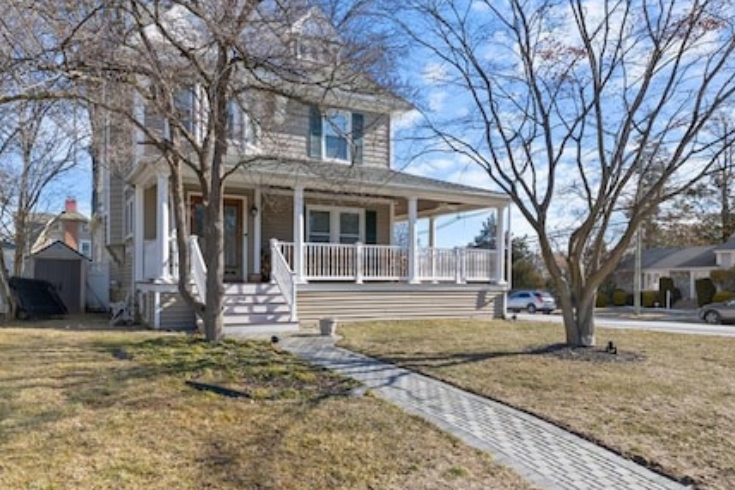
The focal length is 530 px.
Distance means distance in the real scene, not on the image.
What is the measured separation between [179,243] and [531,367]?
5673mm

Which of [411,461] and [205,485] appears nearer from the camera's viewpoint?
[205,485]

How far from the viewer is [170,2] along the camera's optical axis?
671cm

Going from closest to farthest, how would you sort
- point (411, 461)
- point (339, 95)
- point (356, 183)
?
1. point (411, 461)
2. point (339, 95)
3. point (356, 183)

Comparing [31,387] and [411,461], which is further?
[31,387]

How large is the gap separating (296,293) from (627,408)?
26.0 ft

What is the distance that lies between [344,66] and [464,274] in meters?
8.94

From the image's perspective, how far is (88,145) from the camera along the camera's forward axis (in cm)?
1440

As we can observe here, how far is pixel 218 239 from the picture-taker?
7.90m

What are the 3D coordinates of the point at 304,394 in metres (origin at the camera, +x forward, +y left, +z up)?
(5.64, 0.69, -1.63)

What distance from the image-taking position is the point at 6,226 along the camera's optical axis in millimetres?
14573

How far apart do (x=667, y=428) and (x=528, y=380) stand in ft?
6.67

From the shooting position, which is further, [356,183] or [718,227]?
[718,227]

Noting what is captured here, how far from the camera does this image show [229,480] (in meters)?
3.36

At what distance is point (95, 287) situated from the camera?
18.7m

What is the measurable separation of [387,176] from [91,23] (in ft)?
29.0

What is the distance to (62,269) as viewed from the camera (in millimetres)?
18436

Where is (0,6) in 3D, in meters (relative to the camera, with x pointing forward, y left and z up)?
(6.05, 4.16, 2.68)

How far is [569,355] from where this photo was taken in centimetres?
896

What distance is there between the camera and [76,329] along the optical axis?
10907 millimetres

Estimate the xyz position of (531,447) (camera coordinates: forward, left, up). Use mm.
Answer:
(4467, -1390, -1734)

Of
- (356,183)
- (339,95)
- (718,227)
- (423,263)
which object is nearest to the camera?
(339,95)

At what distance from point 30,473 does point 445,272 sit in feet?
40.9
